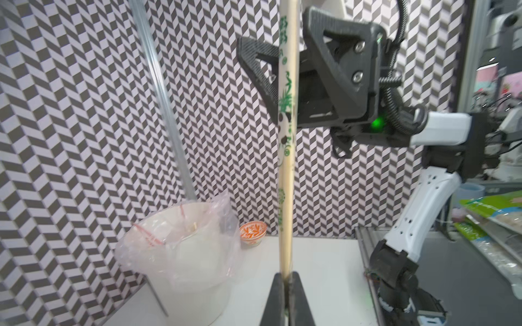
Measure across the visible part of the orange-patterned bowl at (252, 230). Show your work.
True span: about 9.2 cm
Edges: (253, 221), (253, 245)
Span in the image = 245 - 221 = 24 px
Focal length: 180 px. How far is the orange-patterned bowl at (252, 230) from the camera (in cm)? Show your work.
Depth = focal length * true span / span in the image = 180 * 9.2 / 24 = 69.0 cm
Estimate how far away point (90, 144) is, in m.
0.493
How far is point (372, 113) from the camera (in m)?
0.166
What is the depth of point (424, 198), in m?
0.379
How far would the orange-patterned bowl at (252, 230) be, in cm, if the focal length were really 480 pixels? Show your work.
Depth = focal length * true span / span in the image = 480 * 9.2 / 24 = 184.0 cm
